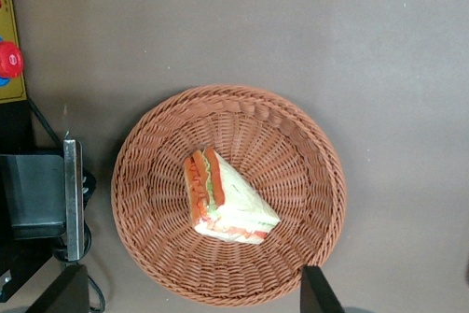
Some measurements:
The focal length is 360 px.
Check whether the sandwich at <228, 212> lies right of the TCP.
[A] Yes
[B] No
A
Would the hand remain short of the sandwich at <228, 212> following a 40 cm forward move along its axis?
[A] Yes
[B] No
B
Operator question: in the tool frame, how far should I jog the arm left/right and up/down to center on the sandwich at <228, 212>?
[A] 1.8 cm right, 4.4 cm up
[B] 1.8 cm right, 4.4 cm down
B
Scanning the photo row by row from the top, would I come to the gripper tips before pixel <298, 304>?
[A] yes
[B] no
A
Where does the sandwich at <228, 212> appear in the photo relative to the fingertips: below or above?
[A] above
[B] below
A
